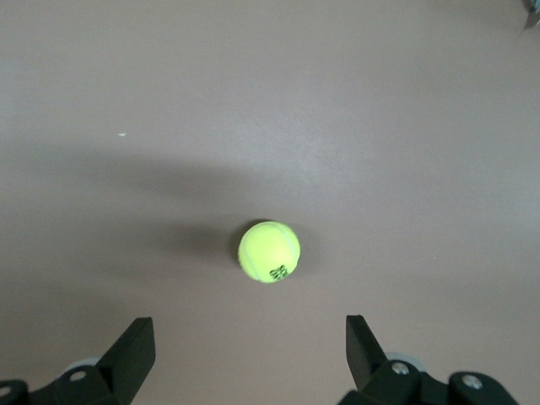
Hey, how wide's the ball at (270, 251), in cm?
6.9 centimetres
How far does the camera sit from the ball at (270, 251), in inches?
13.9 inches
